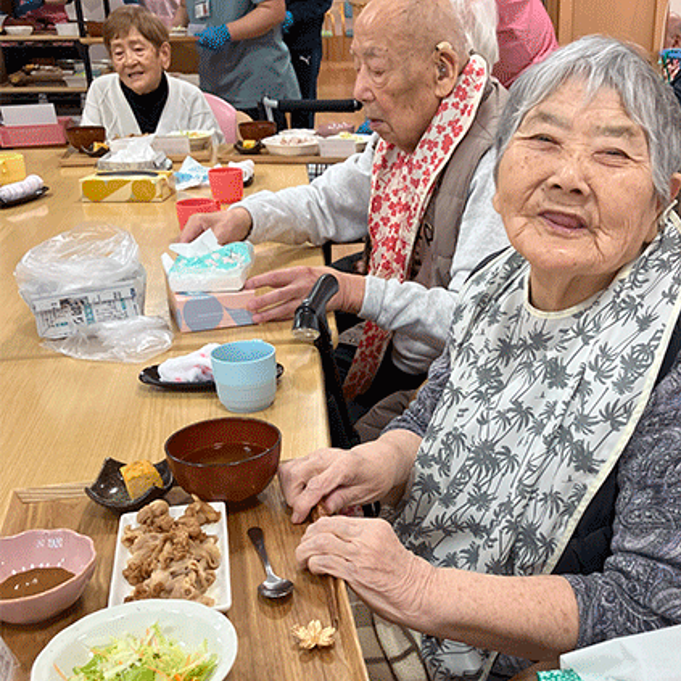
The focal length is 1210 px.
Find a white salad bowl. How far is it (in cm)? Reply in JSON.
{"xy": [113, 628], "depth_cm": 93.5}
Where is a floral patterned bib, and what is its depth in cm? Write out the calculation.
Location: (533, 424)
Endpoints: (424, 659), (668, 218)
Apparent span = √((668 - 424)² + (659 - 218)²) = 504 px
Actual span ≈ 52.2 cm
Distance from the camera = focal length · actual span / apparent span = 1210 · 52.2 / 504 = 125.3 cm
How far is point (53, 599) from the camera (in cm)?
96.8
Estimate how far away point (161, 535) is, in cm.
105.2
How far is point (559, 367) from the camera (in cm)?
123.6
